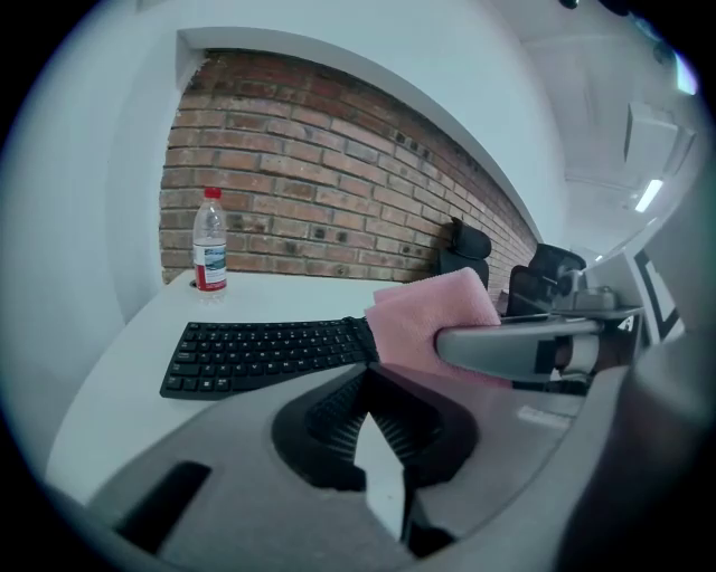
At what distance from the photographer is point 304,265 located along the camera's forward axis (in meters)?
0.541

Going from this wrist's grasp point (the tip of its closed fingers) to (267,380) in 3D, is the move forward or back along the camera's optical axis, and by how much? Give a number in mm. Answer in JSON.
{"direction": "forward", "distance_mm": 52}

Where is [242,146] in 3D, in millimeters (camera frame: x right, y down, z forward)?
(-333, -380, 327)

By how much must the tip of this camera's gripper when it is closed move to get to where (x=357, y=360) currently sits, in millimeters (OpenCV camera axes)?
(-16, 55, 117)

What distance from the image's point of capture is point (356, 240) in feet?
1.928

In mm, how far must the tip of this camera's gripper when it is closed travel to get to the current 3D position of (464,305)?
76

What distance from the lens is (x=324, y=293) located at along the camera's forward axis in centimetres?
46.9

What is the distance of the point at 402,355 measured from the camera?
0.410 ft

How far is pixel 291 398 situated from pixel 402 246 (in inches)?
26.95

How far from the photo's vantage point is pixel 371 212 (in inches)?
22.52

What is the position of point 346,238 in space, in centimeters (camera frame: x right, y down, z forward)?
(-5.8, -15.9, 56.9)

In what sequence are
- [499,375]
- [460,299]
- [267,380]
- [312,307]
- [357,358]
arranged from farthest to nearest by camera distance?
[312,307]
[357,358]
[267,380]
[460,299]
[499,375]

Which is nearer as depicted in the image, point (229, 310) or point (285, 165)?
point (229, 310)

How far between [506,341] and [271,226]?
0.555 meters

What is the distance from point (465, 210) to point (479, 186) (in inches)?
7.60

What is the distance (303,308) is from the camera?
14.43 inches

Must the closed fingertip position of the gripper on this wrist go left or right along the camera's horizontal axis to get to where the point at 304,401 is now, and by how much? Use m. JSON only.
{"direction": "left", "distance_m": 0.032}

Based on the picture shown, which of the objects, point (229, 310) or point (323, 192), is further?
point (323, 192)

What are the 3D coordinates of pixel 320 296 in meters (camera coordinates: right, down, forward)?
(-0.114, 0.033, 0.442)

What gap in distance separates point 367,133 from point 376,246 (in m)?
0.404

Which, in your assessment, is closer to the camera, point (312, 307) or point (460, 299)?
point (460, 299)

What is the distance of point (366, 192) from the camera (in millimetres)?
535

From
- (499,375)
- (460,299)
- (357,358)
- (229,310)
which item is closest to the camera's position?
(499,375)

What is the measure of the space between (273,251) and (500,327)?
1.810 feet

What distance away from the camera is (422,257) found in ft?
2.477

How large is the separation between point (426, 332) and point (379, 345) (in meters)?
0.039

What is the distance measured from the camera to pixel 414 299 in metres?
0.124
